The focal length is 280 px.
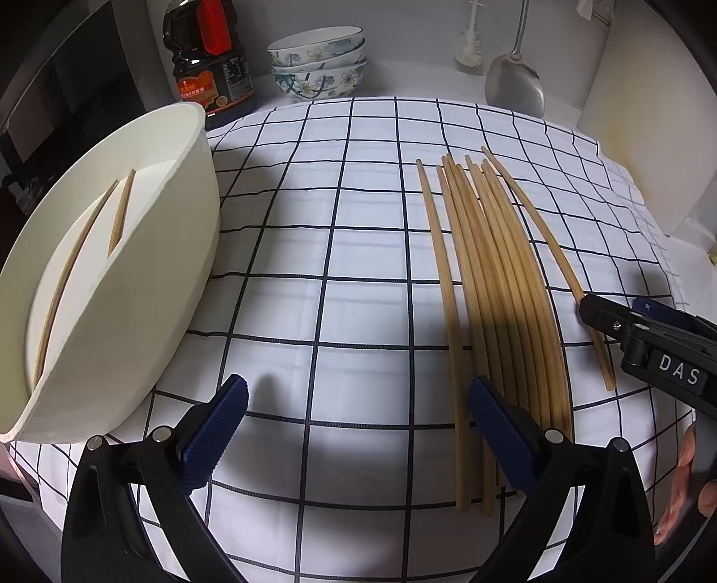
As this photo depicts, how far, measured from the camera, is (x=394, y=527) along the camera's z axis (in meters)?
0.089

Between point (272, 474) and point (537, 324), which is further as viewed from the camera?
point (537, 324)

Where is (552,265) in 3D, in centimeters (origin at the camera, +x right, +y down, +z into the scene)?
(13.5, -2.4, 15.5)

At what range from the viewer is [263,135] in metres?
0.234

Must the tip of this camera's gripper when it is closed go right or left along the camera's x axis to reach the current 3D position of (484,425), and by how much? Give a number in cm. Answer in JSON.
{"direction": "right", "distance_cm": 4.9}

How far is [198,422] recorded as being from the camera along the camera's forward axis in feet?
0.231

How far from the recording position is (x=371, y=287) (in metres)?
0.150

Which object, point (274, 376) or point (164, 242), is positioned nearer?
point (164, 242)

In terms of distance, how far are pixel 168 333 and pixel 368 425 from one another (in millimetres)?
105

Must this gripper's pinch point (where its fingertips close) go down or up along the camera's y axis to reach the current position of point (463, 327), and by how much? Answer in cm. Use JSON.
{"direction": "up", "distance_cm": 2.1}

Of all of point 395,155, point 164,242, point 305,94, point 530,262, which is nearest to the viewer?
point 164,242

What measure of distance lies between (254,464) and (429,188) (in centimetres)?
20.6

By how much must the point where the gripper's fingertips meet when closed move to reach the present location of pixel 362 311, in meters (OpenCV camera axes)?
(0.002, -0.029, 0.013)

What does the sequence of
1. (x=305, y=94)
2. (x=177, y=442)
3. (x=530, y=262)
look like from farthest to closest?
(x=305, y=94) → (x=530, y=262) → (x=177, y=442)

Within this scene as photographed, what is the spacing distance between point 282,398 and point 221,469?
0.049m

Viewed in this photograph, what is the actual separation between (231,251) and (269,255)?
1.13 inches

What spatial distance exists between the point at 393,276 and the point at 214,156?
8.93 inches

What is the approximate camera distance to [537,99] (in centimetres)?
23.3

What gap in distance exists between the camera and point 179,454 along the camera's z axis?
0.056 meters

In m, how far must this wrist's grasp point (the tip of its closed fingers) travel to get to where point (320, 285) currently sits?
0.052

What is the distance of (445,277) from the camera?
0.151 m

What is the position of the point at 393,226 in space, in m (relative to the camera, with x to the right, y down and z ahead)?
(0.022, -0.047, 0.171)

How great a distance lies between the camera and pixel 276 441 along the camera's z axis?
0.110 meters

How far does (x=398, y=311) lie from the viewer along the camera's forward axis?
0.143 meters

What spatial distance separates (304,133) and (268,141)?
3.8 centimetres

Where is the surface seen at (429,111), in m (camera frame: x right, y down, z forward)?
(0.076, -0.201, 0.236)

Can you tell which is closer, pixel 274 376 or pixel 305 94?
pixel 274 376
